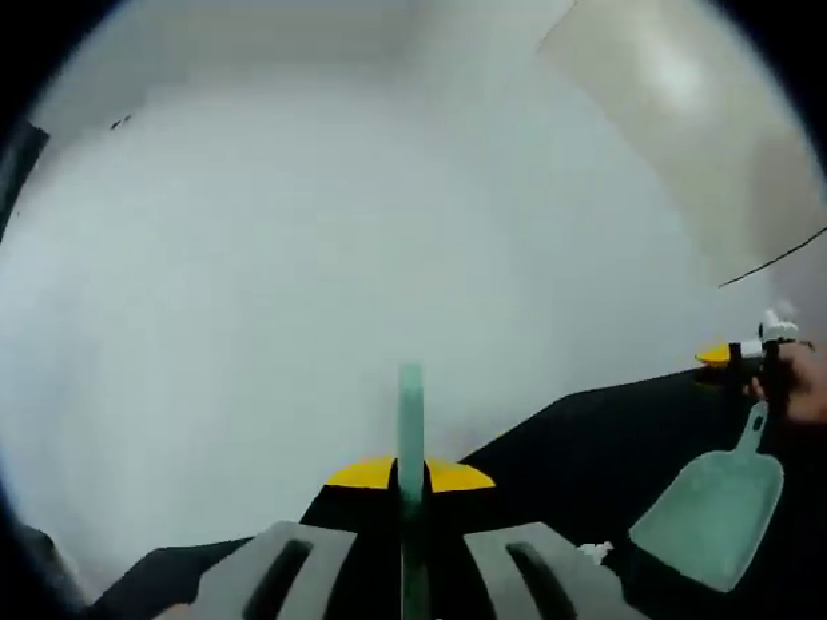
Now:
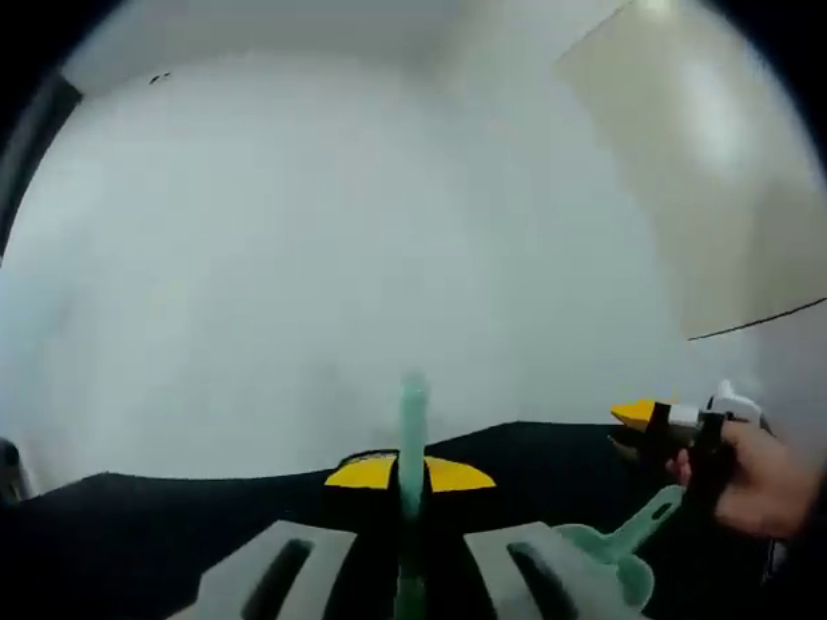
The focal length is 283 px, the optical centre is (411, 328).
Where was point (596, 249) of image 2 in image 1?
[625, 216]
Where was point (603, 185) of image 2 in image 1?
[620, 156]
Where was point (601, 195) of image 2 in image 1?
[621, 166]
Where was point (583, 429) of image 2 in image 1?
[644, 385]
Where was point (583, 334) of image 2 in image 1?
[626, 298]
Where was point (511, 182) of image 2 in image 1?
[525, 163]
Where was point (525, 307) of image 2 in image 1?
[564, 283]
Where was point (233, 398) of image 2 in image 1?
[295, 440]
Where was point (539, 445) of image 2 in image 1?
[613, 409]
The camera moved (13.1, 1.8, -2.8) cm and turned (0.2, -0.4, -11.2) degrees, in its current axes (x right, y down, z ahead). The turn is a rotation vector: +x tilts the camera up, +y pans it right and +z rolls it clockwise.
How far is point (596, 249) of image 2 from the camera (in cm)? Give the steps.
Same point in image 1: (625, 216)
Lens distortion: too large to triangulate
Depth ≈ 48.5 cm
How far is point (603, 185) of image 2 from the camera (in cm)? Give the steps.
Same point in image 1: (620, 156)
Lens distortion: too large to triangulate
Depth ≈ 43.2 cm
